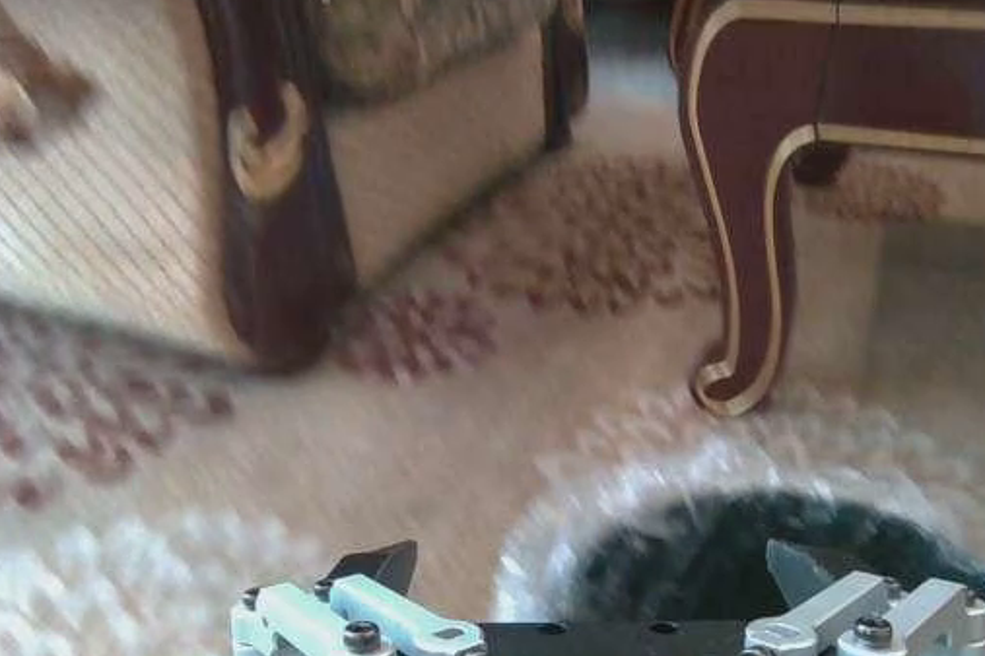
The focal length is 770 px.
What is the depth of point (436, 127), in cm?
108.3
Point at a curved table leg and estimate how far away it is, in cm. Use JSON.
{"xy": [752, 80], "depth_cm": 64.3}
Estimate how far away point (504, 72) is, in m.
1.233
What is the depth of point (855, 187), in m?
1.369
